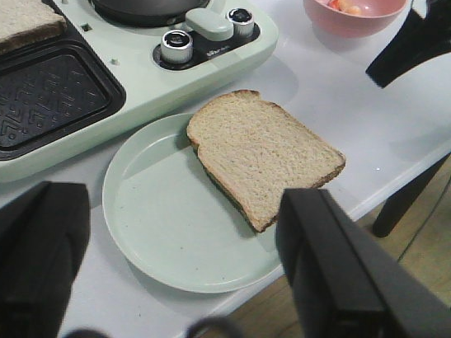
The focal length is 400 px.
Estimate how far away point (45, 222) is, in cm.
9.4
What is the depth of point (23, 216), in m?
0.09
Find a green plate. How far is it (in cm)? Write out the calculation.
Position in the image: (171, 222)
Opposite edges: (126, 141), (234, 289)
Span in pixels = sqrt((234 - 126)**2 + (289 - 141)**2) = 183 px
True span ~ 16.9 cm
Depth = focal length * true span / span in pixels = 400 * 16.9 / 183 = 36.9 cm
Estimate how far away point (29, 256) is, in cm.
8.3
